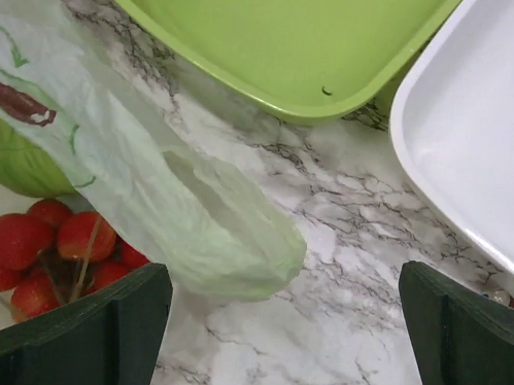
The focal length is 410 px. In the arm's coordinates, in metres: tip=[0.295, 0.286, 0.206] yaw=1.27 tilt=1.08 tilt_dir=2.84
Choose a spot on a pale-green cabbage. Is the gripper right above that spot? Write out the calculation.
Pale-green cabbage: pixel (12, 160)
Where the gripper would land: (296, 290)
Gap right in the picture ≈ -0.188 m
Gap up in the picture ≈ 0.085 m
Picture right, in the arm's axes = (cos(yaw), sin(yaw)) = (cos(1.27), sin(1.27)) = (0.296, 0.955)
Picture up, in the arm's axes = (-sin(yaw), cos(yaw)) = (-0.955, 0.296)
Move = gap right · picture right + gap up · picture up = -0.188 · (0.296, 0.955) + 0.085 · (-0.955, 0.296) = (-0.137, -0.154) m
Goal = tip + move = (0.295, 0.286) + (-0.137, -0.154) = (0.158, 0.132) m
Distance to move = √((-0.137)² + (-0.154)²) = 0.206 m
Lined up (within 0.02 m)? 0.206 ≥ 0.02, so no
